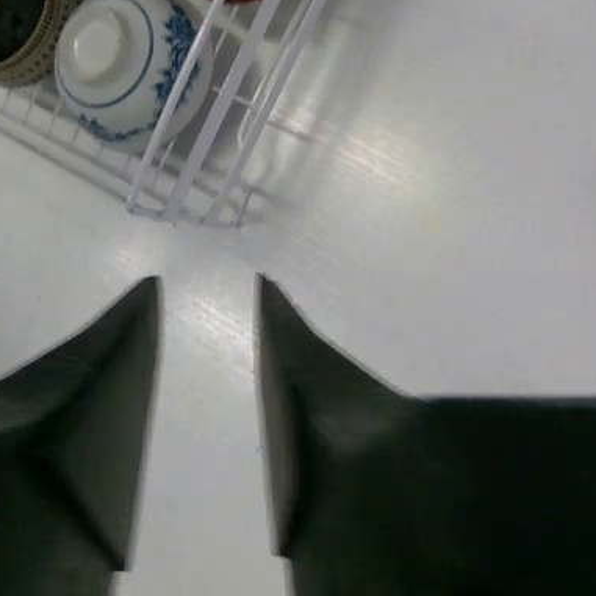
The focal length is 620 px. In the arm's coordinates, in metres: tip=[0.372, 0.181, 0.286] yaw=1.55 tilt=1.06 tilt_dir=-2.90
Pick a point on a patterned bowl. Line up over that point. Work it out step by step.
Patterned bowl: at (127, 39)
Where the gripper would land: (403, 293)
Offset right in the picture ≈ -0.145 m
Offset up in the picture ≈ 0.156 m
Picture right, in the arm's axes = (cos(yaw), sin(yaw)) = (cos(1.55), sin(1.55)) = (0.021, 1.000)
Picture up, in the arm's axes = (-sin(yaw), cos(yaw)) = (-1.000, 0.021)
Move = offset right × picture right + offset up × picture up = -0.145 × (0.021, 1.000) + 0.156 × (-1.000, 0.021) = (-0.159, -0.142) m
Goal = tip + move = (0.372, 0.181) + (-0.159, -0.142) = (0.213, 0.039) m
Distance to move = √((-0.159)² + (-0.142)²) = 0.213 m
Already lined up (within 0.02 m)? 0.213 ≥ 0.02, so no
